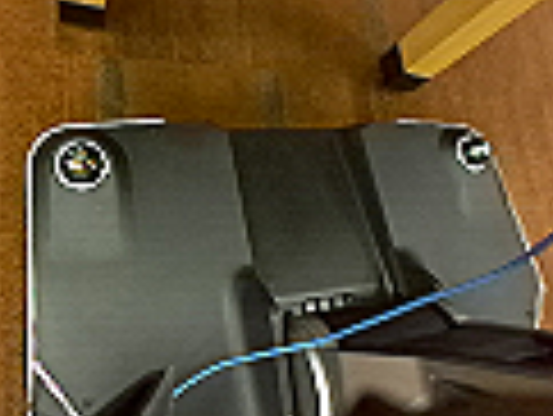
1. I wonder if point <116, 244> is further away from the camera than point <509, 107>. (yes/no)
No.
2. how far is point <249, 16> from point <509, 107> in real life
73.5 cm.
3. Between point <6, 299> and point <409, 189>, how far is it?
62.7 cm.
